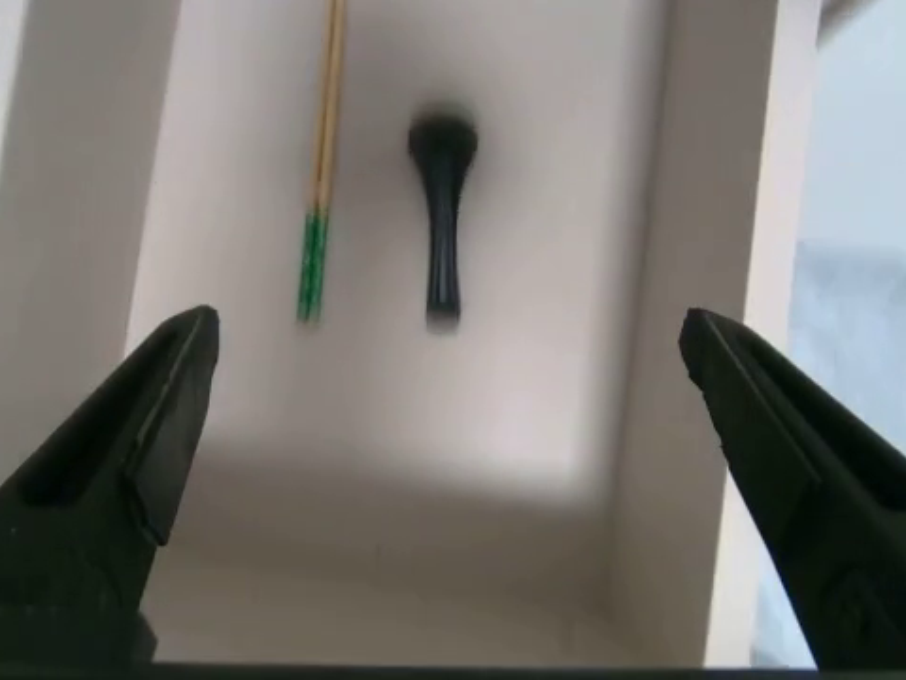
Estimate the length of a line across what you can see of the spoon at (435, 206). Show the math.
True size ≈ 12.4 cm
Opposite edges: (426, 302), (445, 114)
Size in pixels = sqrt((445 - 426)^2 + (302 - 114)^2) = 189 px
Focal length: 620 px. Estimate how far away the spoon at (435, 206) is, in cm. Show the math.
Distance from the camera = focal length * true size / size in pixels = 620 * 12.4 / 189 = 40.7 cm
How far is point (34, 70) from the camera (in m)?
0.28
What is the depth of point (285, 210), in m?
0.41
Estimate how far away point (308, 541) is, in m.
0.41
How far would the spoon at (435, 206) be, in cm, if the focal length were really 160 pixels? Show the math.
Distance from the camera = focal length * true size / size in pixels = 160 * 12.4 / 189 = 10.5 cm
